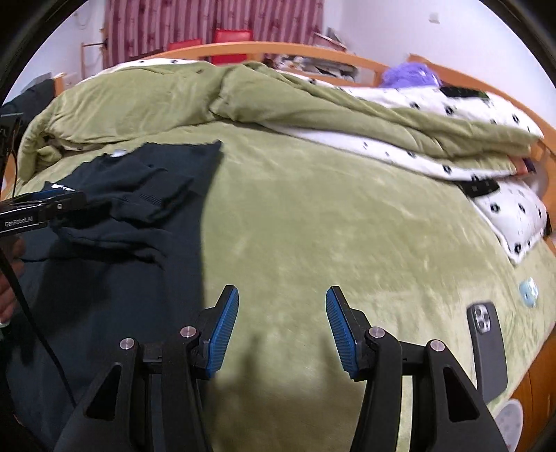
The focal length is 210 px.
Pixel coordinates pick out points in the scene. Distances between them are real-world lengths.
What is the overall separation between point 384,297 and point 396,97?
566 mm

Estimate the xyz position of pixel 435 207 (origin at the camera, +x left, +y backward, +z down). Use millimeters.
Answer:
(-294, -334, -58)

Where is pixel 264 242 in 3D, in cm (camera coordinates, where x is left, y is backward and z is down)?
(2.1, -24.5, 0.6)

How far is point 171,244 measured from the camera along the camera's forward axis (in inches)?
7.88

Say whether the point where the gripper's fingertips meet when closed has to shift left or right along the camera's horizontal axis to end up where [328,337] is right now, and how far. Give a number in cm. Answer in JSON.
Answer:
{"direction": "right", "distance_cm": 4.0}

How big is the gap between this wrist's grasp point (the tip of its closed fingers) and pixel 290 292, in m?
0.077

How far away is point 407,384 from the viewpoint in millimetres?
141

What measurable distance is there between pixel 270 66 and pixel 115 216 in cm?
175.0

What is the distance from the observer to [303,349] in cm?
16.7

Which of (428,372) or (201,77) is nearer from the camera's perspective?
(428,372)

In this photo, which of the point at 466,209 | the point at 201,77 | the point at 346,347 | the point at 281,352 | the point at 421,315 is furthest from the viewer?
the point at 201,77

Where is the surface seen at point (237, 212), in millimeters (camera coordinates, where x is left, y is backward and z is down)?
(59, -275, -31)

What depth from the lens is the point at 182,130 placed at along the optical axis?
1.540ft

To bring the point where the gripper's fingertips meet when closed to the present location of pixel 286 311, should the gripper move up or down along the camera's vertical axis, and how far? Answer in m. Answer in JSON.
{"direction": "down", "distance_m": 0.032}

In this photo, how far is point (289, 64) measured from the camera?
50.17 inches

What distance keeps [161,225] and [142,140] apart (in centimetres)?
39.9

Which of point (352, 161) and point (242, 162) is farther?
point (352, 161)

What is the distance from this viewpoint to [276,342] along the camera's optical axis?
0.558 feet

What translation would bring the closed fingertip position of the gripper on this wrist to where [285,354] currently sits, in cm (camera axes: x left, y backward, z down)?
(-0.1, -3.4, 6.3)

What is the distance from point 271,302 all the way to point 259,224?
10.4 centimetres

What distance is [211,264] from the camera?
0.219 meters

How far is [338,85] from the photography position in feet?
2.867

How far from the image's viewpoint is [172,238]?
206 millimetres

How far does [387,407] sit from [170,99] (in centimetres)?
73.0

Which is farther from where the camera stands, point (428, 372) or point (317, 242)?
point (317, 242)

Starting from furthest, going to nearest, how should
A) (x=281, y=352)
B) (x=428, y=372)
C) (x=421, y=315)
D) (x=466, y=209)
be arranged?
(x=466, y=209) > (x=421, y=315) > (x=281, y=352) > (x=428, y=372)

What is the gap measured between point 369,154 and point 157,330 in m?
0.486
